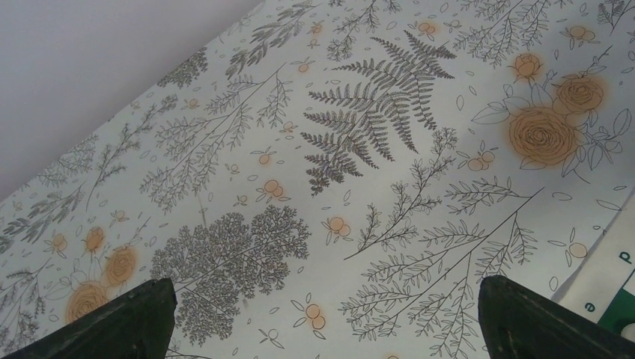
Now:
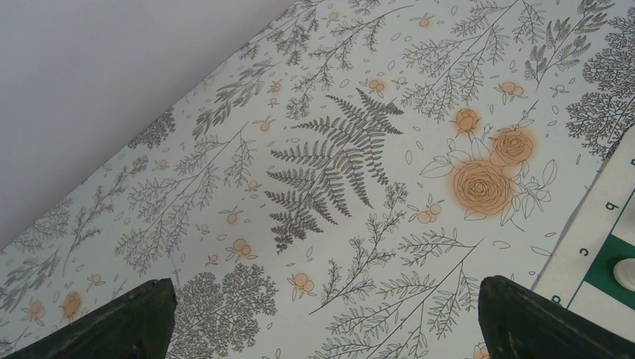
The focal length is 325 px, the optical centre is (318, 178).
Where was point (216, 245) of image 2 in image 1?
[246, 186]
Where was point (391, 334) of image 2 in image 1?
[433, 284]
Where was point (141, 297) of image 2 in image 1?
on the gripper
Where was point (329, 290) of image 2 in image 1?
[366, 236]
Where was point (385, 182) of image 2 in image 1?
[432, 127]
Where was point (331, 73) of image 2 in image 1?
[377, 15]
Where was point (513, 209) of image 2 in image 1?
[577, 160]
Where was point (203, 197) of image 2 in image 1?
[234, 136]
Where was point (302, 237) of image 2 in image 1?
[340, 180]
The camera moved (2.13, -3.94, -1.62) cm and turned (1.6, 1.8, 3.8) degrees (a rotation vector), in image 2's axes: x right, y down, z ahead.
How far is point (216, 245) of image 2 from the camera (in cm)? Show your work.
In image 1: (246, 186)
Lens distortion: small
With the camera's turn undone = (246, 186) rotated by (-1.6, -1.8, -3.8) degrees = (236, 200)
Shift in y = 200 − 245 = -45 px
Pixels from centre = 200 − 178 = 22 px
Depth = (focal length × move down − pixels from centre × move ahead) / shift = (325 × (-3.94) − 22 × (-1.62)) / (-45) = (-1280.5 − (-35.64)) / (-45) = -1244.86 / (-45) = 27.7 cm
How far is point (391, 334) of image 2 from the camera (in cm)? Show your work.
In image 1: (433, 284)
Lens distortion: small
With the camera's turn undone = (433, 284) rotated by (-1.6, -1.8, -3.8) degrees = (430, 285)
Shift in y = 285 − 334 = -49 px
Pixels from centre = 285 − 178 = 107 px
Depth = (focal length × move down − pixels from centre × move ahead) / shift = (325 × (-3.94) − 107 × (-1.62)) / (-49) = (-1280.5 − (-173.34)) / (-49) = -1107.16 / (-49) = 22.6 cm
